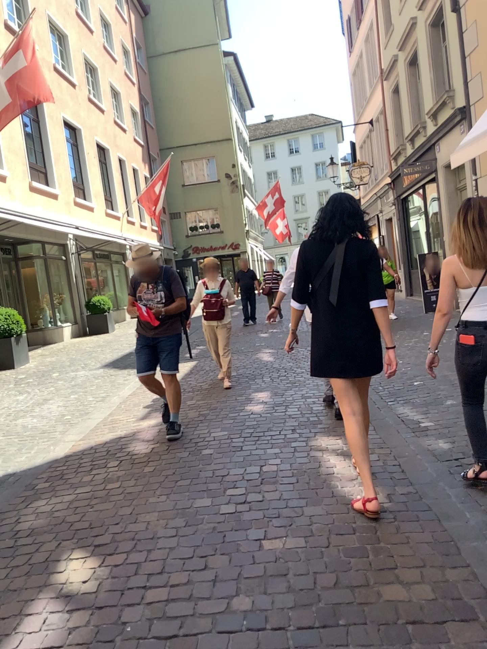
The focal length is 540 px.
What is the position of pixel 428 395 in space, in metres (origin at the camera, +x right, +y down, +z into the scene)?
(1.67, 0.66, 4.92)

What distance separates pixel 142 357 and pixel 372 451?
6.47 ft

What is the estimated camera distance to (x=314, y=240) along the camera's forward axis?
118 inches

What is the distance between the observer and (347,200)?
2896mm

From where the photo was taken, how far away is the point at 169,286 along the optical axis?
4.46 meters

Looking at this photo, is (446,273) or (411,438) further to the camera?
(411,438)

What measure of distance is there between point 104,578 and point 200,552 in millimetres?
442

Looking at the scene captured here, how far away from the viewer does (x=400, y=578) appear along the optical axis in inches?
87.0

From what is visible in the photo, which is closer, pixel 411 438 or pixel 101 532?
pixel 101 532

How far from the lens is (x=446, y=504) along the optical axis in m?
2.84

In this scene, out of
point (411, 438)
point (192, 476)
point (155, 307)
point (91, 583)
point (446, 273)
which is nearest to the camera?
point (91, 583)

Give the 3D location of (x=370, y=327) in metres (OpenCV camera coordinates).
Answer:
(0.67, 0.02, 2.88)

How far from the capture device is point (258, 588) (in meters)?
2.21

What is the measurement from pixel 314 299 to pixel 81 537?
1769mm

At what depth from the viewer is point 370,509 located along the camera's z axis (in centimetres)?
272

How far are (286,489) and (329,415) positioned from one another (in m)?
1.47

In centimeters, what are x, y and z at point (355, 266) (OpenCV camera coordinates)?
(58, -30, 286)

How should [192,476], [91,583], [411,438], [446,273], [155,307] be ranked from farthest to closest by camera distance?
[155,307]
[411,438]
[192,476]
[446,273]
[91,583]

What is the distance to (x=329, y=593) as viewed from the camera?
2137mm

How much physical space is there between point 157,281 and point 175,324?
40cm

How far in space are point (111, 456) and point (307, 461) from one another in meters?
1.55

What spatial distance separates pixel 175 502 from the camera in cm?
316

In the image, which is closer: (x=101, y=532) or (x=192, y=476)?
(x=101, y=532)
